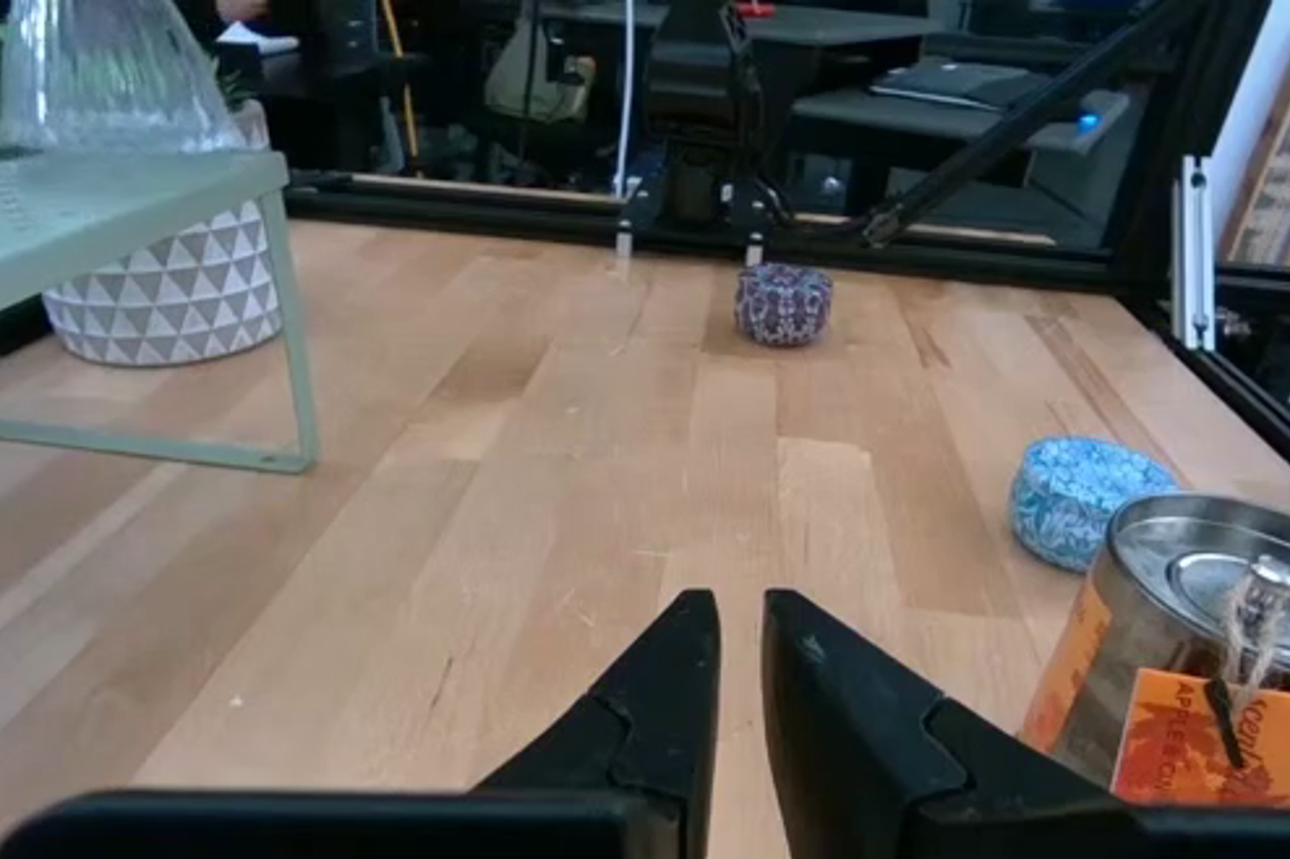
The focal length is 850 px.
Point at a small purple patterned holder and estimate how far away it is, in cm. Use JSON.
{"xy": [784, 298], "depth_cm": 52.8}
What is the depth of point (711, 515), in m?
0.385
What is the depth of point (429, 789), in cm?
25.0
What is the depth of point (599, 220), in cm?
74.1
